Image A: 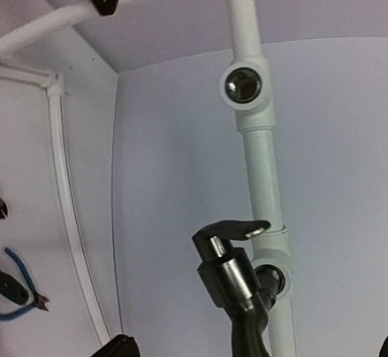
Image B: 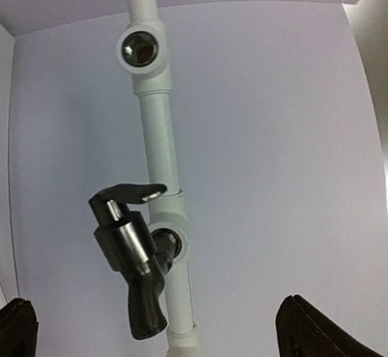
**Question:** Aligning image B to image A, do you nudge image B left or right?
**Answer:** Right

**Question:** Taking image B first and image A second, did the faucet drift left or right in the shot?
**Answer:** Right

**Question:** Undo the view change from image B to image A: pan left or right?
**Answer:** Right

